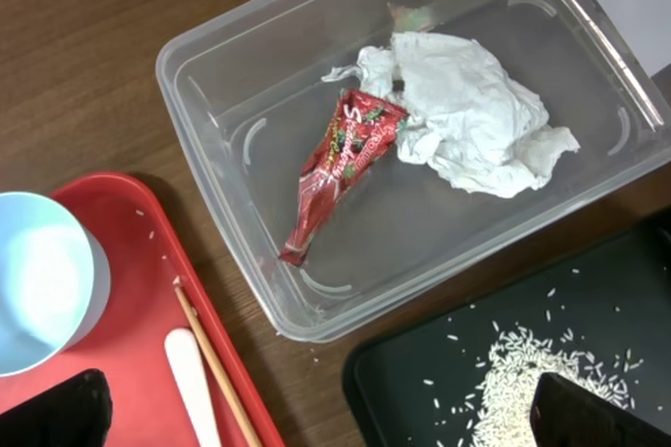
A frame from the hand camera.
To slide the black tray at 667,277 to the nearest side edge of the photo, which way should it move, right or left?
right
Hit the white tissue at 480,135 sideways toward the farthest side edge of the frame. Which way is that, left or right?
left
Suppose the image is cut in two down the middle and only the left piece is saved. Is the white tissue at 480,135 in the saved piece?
no
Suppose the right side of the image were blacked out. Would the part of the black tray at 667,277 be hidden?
yes
